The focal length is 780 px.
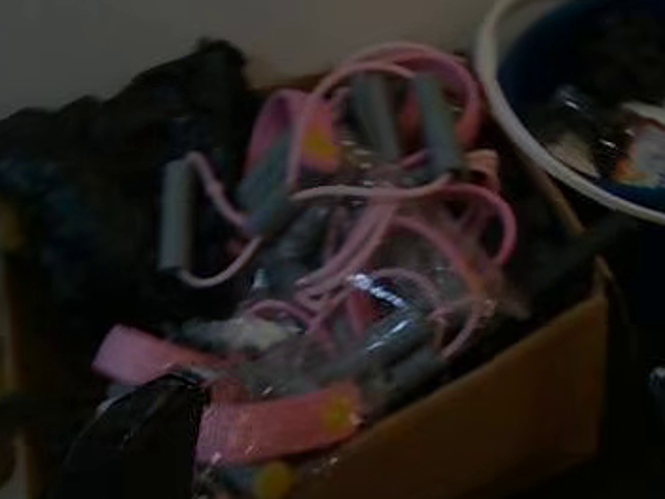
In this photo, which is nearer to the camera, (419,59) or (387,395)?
(387,395)

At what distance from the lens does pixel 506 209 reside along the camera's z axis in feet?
2.178

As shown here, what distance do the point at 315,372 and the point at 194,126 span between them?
0.289 metres

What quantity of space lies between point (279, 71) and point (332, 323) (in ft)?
1.146

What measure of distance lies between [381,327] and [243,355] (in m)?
0.113

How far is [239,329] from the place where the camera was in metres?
0.648

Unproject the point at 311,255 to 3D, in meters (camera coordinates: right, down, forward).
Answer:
(-0.018, 0.006, 0.703)

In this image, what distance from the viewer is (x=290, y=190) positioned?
0.690 metres

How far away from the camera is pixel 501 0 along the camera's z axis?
83.8 cm

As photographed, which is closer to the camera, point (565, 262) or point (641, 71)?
point (565, 262)

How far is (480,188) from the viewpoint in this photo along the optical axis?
26.24 inches

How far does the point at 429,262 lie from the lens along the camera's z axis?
2.154 ft

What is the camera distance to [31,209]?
775 millimetres

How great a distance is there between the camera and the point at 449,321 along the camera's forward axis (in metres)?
0.625

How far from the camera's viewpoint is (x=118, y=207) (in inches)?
29.42

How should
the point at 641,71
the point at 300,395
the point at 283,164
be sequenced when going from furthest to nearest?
the point at 641,71 > the point at 283,164 > the point at 300,395

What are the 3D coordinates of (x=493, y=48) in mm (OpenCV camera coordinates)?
(157, -194, 764)

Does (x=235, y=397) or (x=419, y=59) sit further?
(x=419, y=59)

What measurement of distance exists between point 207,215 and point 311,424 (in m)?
0.246

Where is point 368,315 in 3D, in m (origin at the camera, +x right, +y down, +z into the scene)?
(0.031, 0.056, 0.646)

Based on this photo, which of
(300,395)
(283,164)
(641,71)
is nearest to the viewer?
(300,395)

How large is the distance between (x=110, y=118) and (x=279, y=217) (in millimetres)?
192

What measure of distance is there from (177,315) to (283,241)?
118 mm
